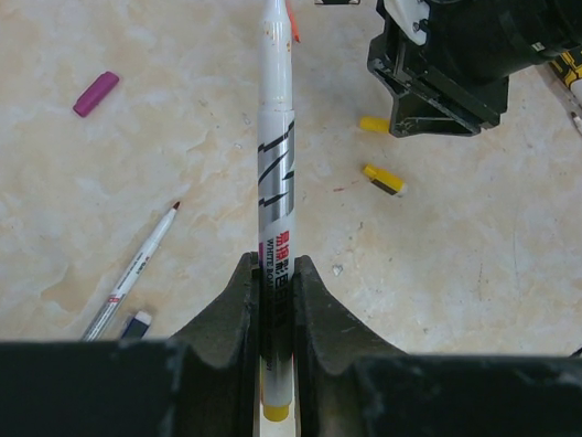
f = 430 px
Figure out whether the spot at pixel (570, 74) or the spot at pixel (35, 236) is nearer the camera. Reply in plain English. Of the two, the spot at pixel (35, 236) and the spot at pixel (570, 74), the one nearest the camera is the spot at pixel (35, 236).
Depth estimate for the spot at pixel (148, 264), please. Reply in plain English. The depth of the spot at pixel (148, 264) is 32.1 centimeters.
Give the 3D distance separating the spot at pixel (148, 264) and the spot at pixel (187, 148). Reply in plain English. Between the spot at pixel (148, 264) and the spot at pixel (187, 148), the distance is 9.7 centimeters.
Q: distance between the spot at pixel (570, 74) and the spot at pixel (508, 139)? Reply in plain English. The spot at pixel (508, 139) lies at a distance from the spot at pixel (570, 74) of about 9.1 centimeters.
